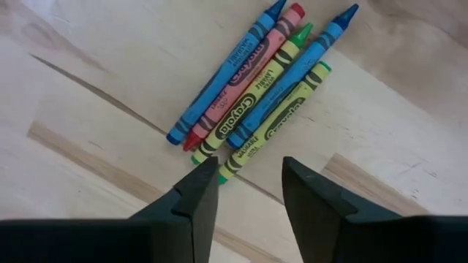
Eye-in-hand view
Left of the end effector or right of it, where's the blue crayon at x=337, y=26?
Right
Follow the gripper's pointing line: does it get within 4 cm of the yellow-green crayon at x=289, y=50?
No
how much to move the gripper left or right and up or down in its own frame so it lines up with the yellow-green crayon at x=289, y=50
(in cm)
1.7 cm right, 5.1 cm up
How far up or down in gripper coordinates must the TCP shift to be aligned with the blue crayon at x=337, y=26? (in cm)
6.2 cm up
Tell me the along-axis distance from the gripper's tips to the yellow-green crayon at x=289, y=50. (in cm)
2.7 cm
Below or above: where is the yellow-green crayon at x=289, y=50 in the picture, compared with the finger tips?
Above
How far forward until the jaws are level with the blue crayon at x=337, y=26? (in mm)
27 mm
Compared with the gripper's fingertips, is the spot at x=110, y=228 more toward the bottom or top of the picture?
Bottom
